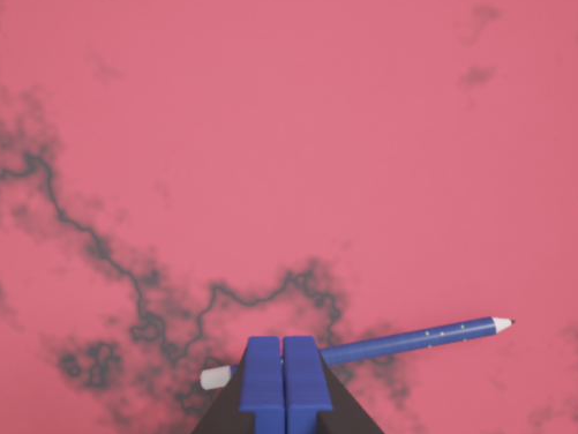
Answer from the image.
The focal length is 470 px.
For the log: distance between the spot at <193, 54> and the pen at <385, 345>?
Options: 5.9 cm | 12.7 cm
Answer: 12.7 cm
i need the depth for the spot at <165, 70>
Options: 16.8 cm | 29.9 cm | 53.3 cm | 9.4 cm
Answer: 16.8 cm
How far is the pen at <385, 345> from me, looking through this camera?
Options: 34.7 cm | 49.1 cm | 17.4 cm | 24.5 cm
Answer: 17.4 cm
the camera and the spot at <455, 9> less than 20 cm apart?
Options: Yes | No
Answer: Yes
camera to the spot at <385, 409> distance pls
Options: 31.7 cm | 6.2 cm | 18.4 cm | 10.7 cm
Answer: 18.4 cm
